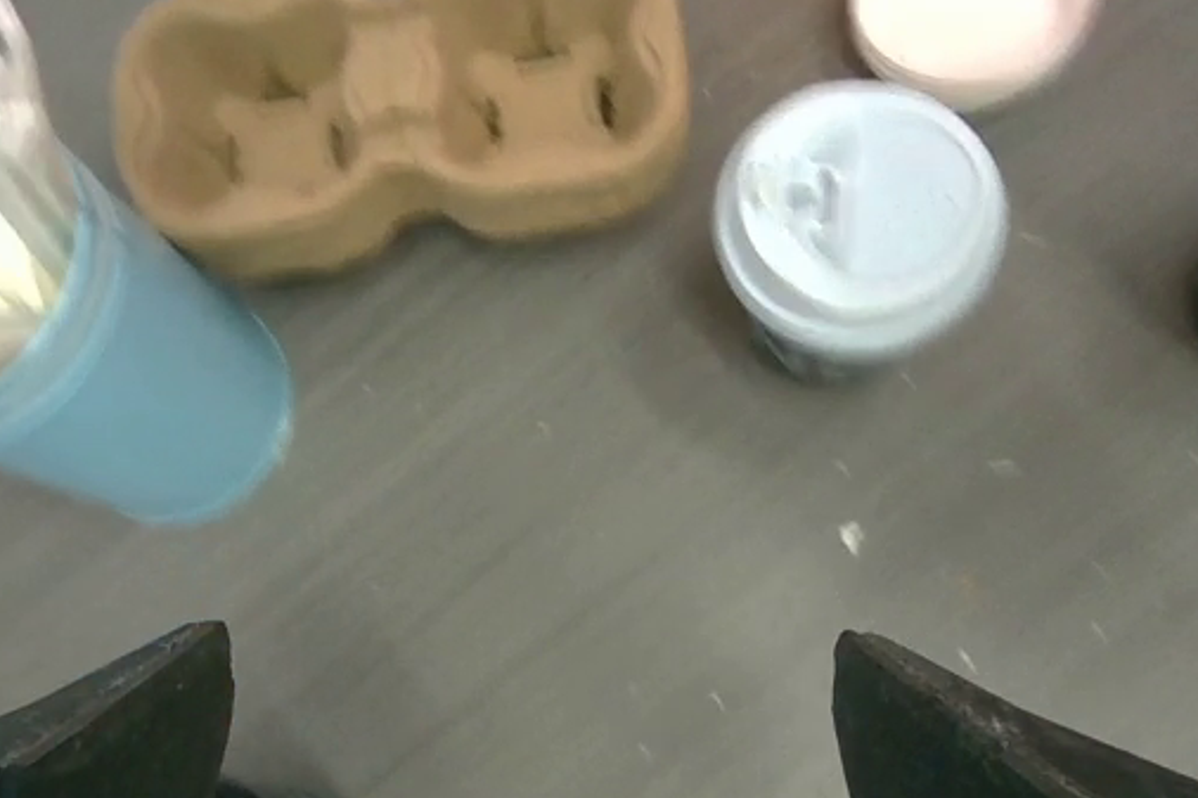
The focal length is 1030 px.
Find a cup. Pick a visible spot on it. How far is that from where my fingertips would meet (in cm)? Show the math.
Where the fingertips would meet: pixel (529, 652), depth ≈ 14.9 cm
Cup: pixel (858, 192), depth ≈ 32.1 cm
Forward = object depth − fingertip depth = 32.1 − 14.9 = 17.2 cm
Right of the fingertips ≈ 10.1 cm
Down from the fingertips ≈ -12.4 cm
Distance = √(forward² + right² + down²) = √(17.2² + 10.1² + (-12.4)²) = 23.5 cm
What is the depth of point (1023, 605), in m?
0.388
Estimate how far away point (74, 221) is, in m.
0.298
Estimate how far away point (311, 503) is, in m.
0.437
